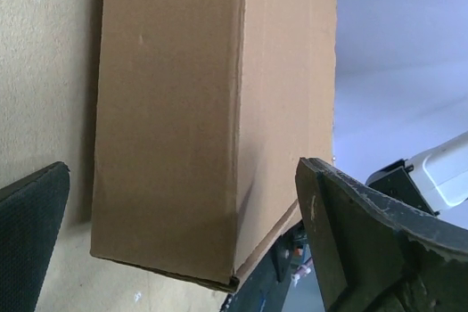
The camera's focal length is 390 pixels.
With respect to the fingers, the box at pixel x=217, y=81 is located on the right.
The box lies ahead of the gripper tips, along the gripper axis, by 1.6 cm.
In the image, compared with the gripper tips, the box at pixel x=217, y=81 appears higher.
